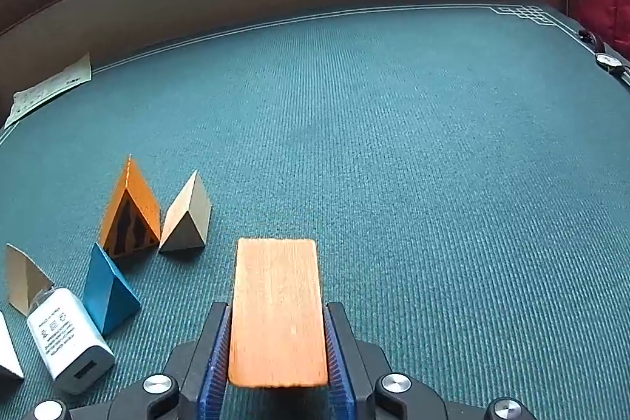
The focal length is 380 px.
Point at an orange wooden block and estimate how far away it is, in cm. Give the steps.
Location: (276, 308)
Edges: (232, 312), (321, 312)
Span in pixels = 321 - 232 = 89 px
Actual span ≈ 2.7 cm
Distance = focal length * actual span / span in pixels = 380 * 2.7 / 89 = 11.5 cm
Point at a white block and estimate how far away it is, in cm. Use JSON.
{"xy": [73, 351], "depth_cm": 13.4}
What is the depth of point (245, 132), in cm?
25.4
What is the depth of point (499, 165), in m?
0.185
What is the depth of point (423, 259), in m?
0.158
